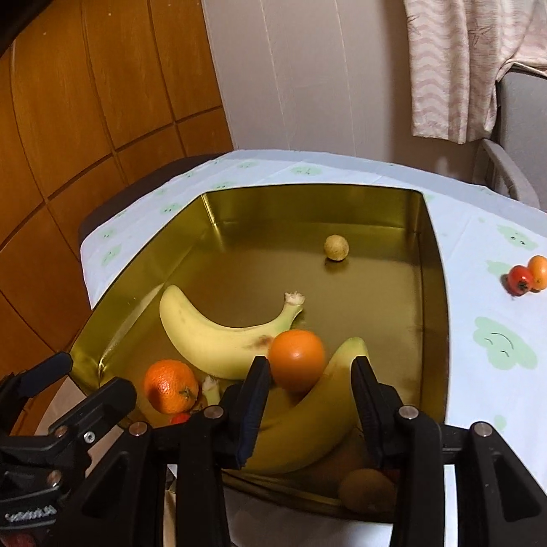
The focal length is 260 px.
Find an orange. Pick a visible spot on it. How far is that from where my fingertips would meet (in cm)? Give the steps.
Where the fingertips would meet: pixel (311, 364), depth ≈ 12.9 cm
Orange: pixel (296, 357), depth ≈ 14.5 cm
Ahead = object depth − fingertip depth = 14.5 − 12.9 = 1.6 cm
Right of the fingertips ≈ -0.9 cm
Down from the fingertips ≈ 0.0 cm
Straight-line distance = √(ahead² + right² + down²) = √(1.6² + (-0.9)² + 0.0²) = 1.8 cm
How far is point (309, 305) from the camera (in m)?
0.22
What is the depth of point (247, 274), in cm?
25.8
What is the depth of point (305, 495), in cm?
11.5
